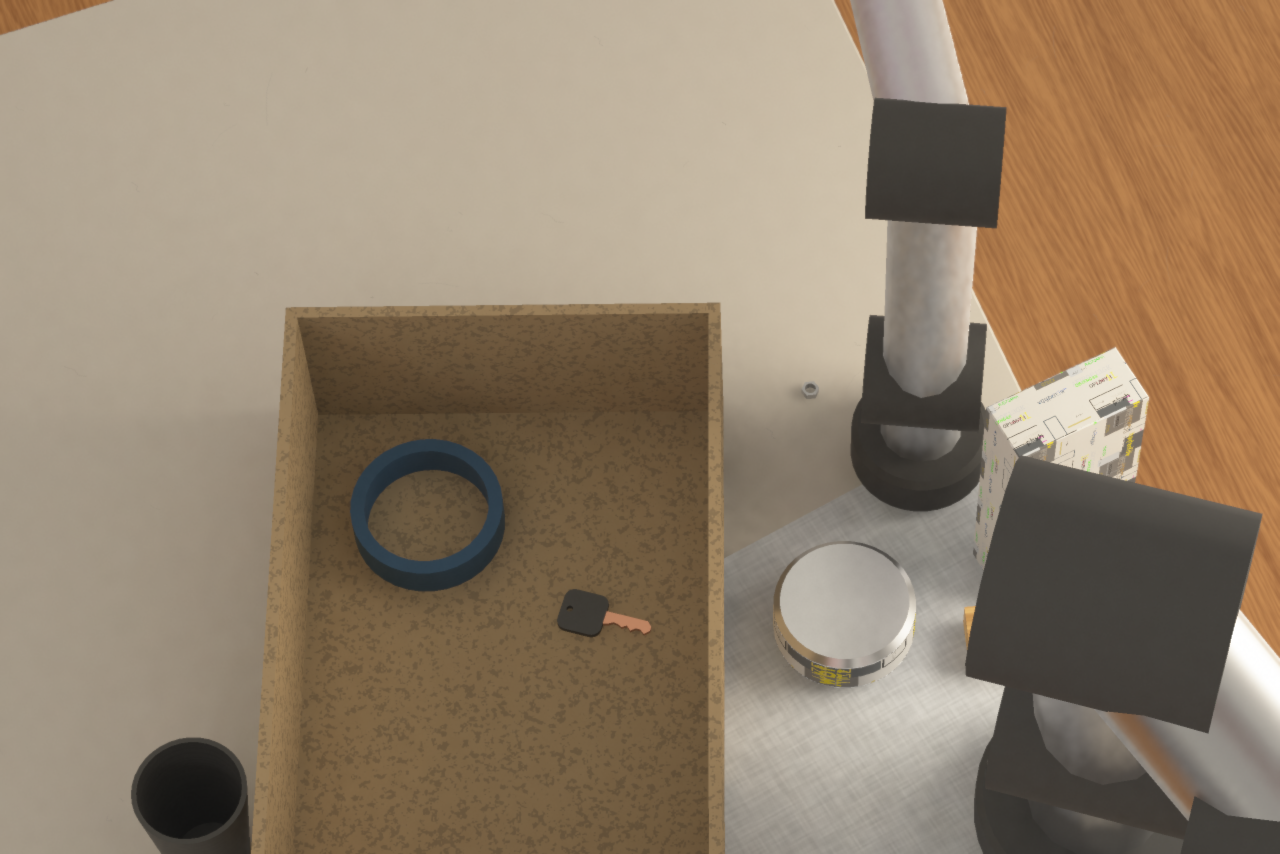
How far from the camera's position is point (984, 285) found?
3369 millimetres

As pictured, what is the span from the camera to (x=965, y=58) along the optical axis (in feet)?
11.452

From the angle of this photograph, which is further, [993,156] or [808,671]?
[808,671]

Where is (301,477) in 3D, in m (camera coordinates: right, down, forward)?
(-0.203, 0.030, 2.280)

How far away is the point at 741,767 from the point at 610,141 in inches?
17.87

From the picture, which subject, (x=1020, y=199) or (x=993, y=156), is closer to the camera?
(x=993, y=156)

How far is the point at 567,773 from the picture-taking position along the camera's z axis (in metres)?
2.241

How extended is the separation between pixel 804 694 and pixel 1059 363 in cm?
111.7

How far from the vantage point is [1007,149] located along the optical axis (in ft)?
11.284

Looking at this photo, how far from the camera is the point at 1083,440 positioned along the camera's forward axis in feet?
7.071

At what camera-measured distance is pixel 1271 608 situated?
3.201 metres

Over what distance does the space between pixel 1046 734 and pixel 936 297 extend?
0.258 m

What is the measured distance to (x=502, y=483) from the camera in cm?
233.9

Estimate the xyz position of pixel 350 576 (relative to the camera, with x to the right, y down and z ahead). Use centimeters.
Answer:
(-17.6, 9.1, 231.1)

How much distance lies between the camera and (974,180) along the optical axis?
198.0cm

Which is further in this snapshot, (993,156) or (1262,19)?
(1262,19)

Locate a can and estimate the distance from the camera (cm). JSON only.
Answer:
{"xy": [844, 614], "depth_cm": 225.1}

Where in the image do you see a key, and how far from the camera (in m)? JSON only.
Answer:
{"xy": [593, 615], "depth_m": 2.288}

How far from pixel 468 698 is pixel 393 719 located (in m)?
0.046
